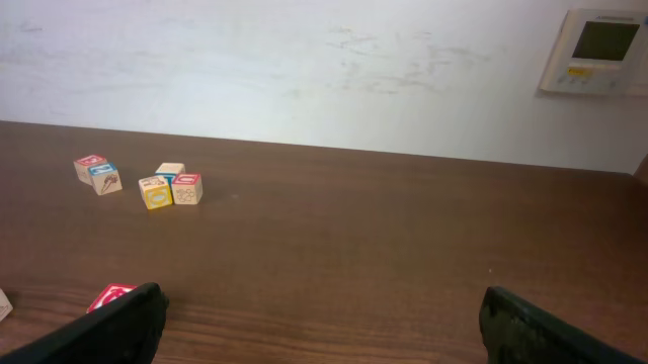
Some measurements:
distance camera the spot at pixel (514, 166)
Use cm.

It's about 61.7 cm away.

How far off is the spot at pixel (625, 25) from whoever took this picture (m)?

It's roughly 0.501 m from the lens.

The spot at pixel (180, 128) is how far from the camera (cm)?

The camera is 62.9 cm from the spot at pixel (180, 128).

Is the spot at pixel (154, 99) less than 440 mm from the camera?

no

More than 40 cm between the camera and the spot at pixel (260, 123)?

yes

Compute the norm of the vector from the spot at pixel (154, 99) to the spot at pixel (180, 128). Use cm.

roughly 6.8 cm

